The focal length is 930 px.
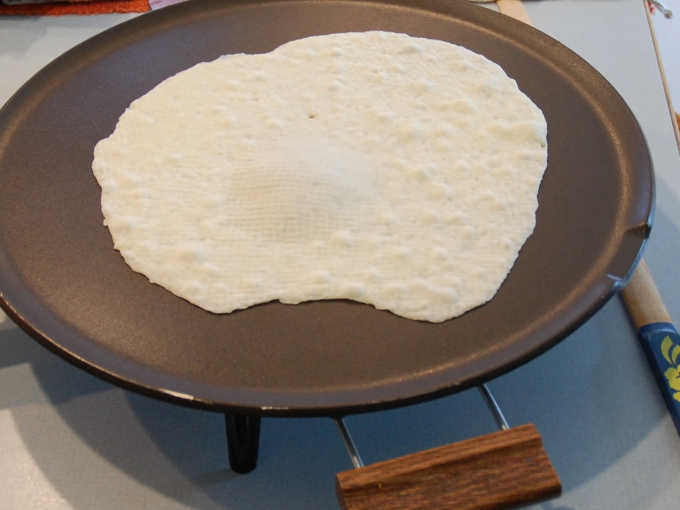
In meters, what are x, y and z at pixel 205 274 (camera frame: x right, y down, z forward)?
(-0.10, 0.02, 0.71)

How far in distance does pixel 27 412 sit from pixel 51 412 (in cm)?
2

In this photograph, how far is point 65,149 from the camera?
81 centimetres

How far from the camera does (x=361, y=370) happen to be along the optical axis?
64 centimetres

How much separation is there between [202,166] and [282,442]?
0.24 m

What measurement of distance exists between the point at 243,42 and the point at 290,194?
0.26m

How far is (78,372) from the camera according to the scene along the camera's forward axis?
2.56ft

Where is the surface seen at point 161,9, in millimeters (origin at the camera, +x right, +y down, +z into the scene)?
(-184, -252, 942)

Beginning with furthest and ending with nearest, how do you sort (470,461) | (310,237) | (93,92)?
(93,92)
(310,237)
(470,461)

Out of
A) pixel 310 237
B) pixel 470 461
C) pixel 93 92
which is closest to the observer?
pixel 470 461

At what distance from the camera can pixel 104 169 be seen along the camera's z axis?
31.0 inches

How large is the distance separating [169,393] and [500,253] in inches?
10.9

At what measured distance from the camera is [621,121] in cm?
82

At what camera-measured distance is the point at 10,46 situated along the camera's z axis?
1131 mm

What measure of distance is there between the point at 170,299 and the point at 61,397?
0.15 meters

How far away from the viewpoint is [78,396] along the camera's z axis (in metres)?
0.76

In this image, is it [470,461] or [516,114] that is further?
[516,114]

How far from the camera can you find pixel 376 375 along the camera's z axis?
0.64 m

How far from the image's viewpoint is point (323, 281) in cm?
70

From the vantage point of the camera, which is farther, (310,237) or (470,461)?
(310,237)

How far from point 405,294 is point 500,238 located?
3.9 inches

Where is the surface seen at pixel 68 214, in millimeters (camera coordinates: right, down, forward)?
(-223, -34, 754)

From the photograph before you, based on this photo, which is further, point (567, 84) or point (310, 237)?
point (567, 84)
